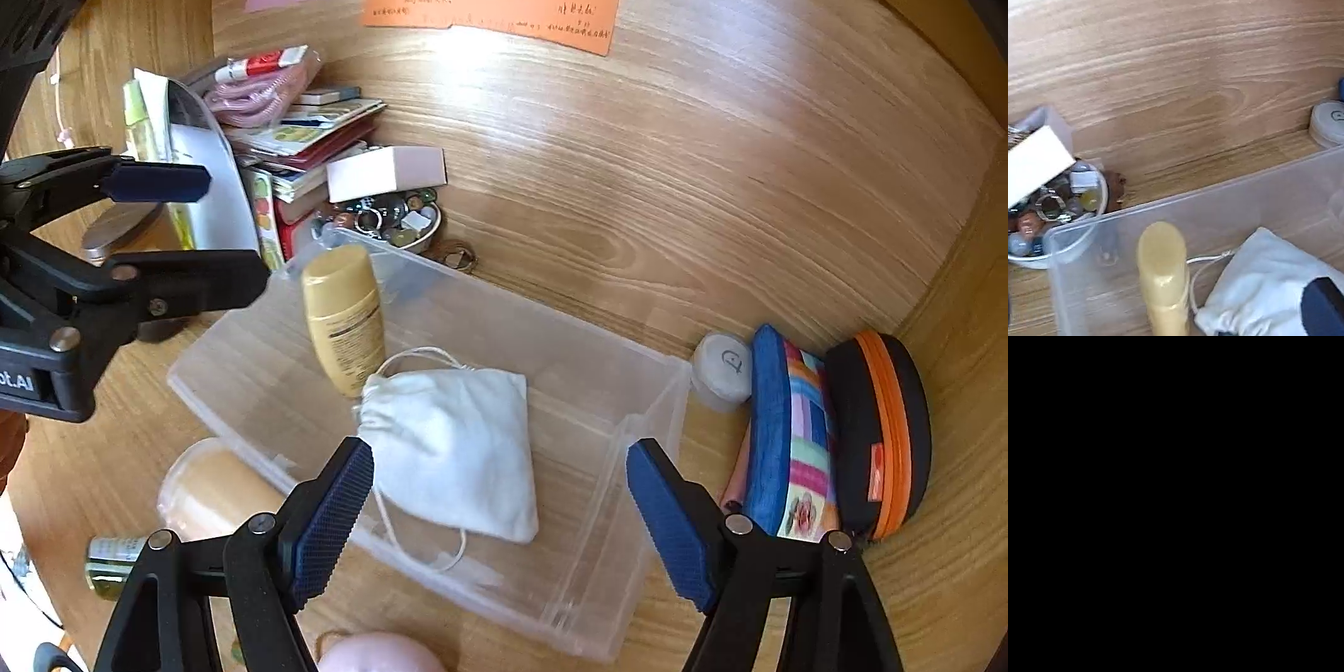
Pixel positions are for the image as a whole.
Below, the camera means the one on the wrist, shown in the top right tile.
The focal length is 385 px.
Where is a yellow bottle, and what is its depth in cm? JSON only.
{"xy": [1164, 285], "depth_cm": 18.1}
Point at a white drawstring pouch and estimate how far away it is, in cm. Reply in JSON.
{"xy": [1272, 304], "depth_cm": 22.2}
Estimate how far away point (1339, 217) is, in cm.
31.8
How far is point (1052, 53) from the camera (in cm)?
27.7
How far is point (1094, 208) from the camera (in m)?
0.285
